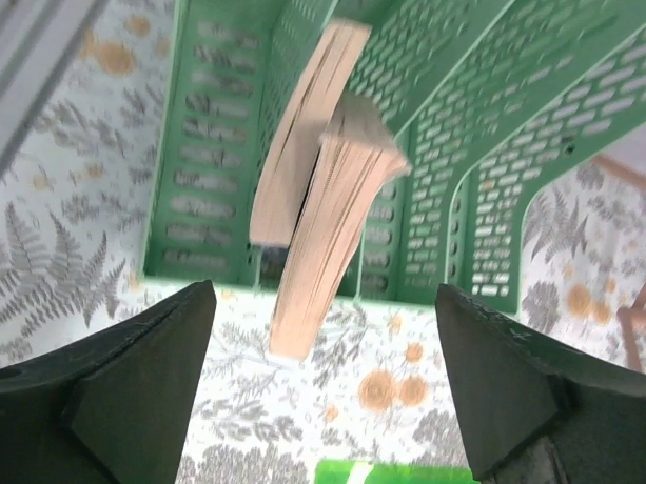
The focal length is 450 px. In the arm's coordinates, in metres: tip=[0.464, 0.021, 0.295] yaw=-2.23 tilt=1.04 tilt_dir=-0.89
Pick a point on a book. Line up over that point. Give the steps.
Book: pixel (363, 160)
Going straight down, the gripper lands at: (215, 293)
Gap right in the image ≈ 0.037 m
Gap up in the image ≈ 0.063 m
Image right, in the arm's axes = (cos(yaw), sin(yaw)) = (cos(-2.23), sin(-2.23)) = (-0.612, -0.790)
Image up, in the arm's axes = (-sin(yaw), cos(yaw)) = (0.790, -0.612)
Move = gap right × image right + gap up × image up = 0.037 × (-0.612, -0.790) + 0.063 × (0.790, -0.612) = (0.027, -0.068) m
Target = tip + move = (0.464, 0.021) + (0.027, -0.068) = (0.491, -0.047) m
Distance to move = √(0.027² + (-0.068)²) = 0.073 m
Lined up to begin with (within 0.02 m)? 0.073 ≥ 0.02, so no
